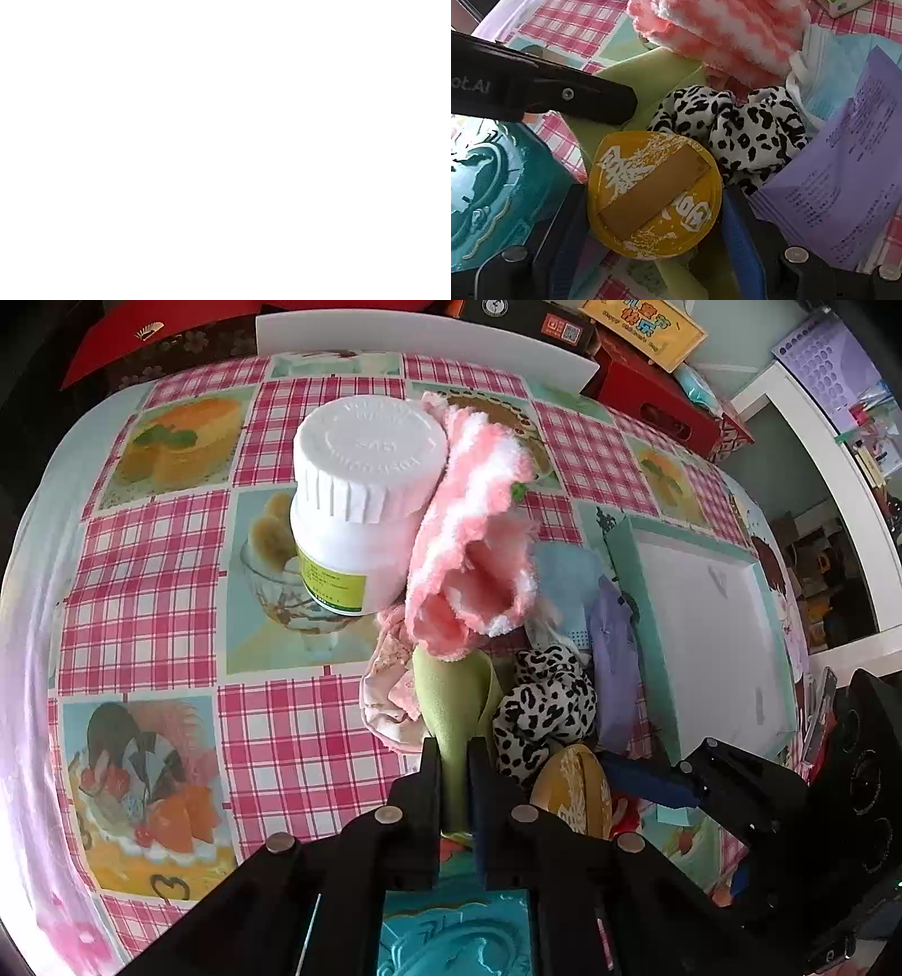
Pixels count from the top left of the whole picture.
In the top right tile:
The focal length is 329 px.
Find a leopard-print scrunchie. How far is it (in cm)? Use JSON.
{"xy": [730, 124], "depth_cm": 12.8}
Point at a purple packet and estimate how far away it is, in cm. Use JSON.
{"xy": [849, 156], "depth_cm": 11.9}
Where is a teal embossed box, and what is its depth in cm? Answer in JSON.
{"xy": [475, 199], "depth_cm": 11.4}
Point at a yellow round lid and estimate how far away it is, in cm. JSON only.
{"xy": [654, 193], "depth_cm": 11.0}
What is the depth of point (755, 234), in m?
0.085
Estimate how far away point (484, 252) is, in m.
0.104
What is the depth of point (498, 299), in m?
0.057
